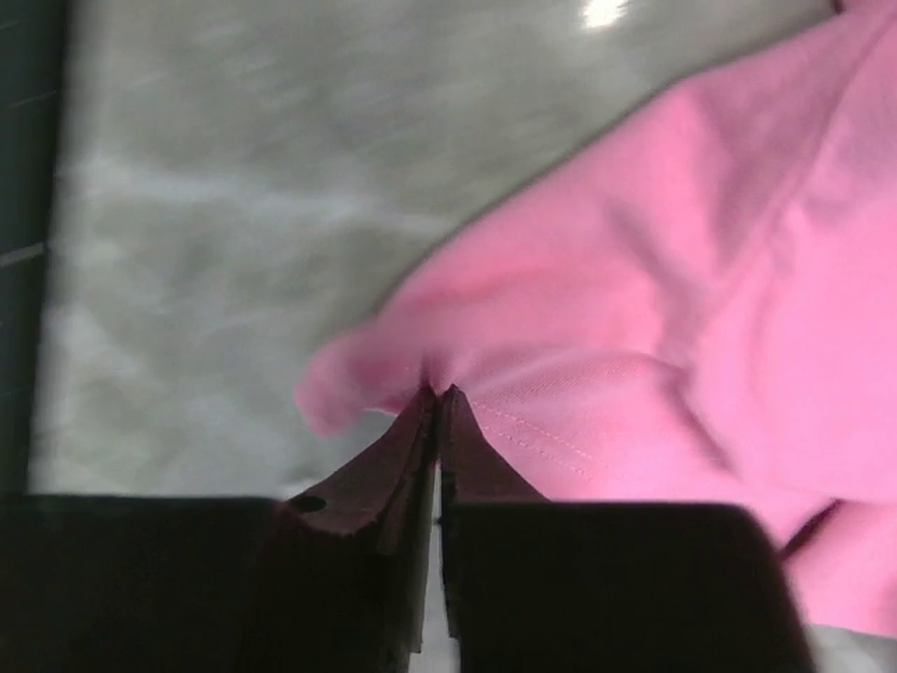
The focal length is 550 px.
Prompt: My fingers vs the pink cloth at 665,325: how far apart, left to right? Tell me briefly.
Response: 5.7 centimeters right, roughly.

